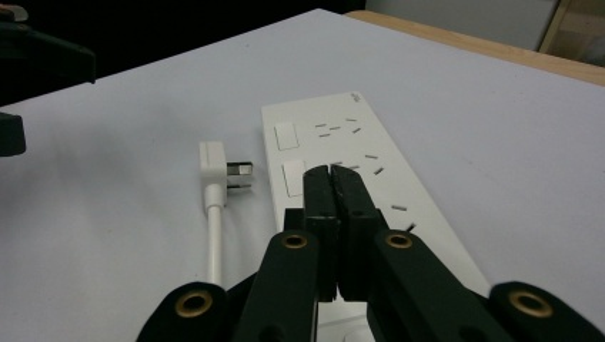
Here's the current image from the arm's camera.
larger camera distance point column 538, row 250 or point column 528, row 166 = Point column 528, row 166
distance from the rocker switch at column 294, row 177 to point column 528, row 166 = 162 mm
camera-to-rocker switch at column 294, row 177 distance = 186 mm
point column 114, row 101 camera range = 333 mm
point column 326, row 107 depth from viewpoint = 244 mm
point column 538, row 250 / point column 447, row 76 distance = 203 mm
which farther point column 19, row 277 or point column 246, row 94 = Point column 246, row 94
